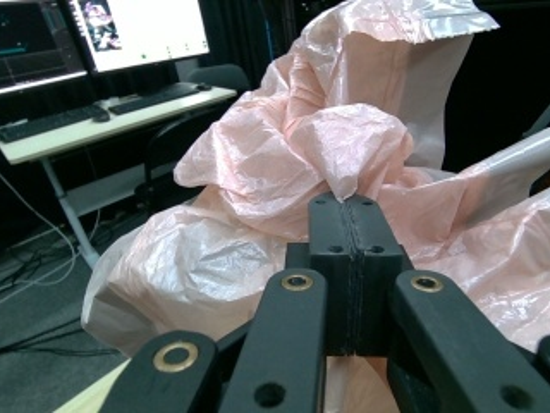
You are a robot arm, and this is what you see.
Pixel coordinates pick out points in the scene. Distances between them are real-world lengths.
Question: From point 384,272, how far is point 45,166? Round it.
Answer: ~2.1 m

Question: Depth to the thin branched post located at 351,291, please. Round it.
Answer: I'd need a view that shows the thin branched post, and this one doesn't.

Question: Which one is deeper in the image, point 378,248 or the keyboard located at 48,123?
Answer: The keyboard located at 48,123 sits farther back.

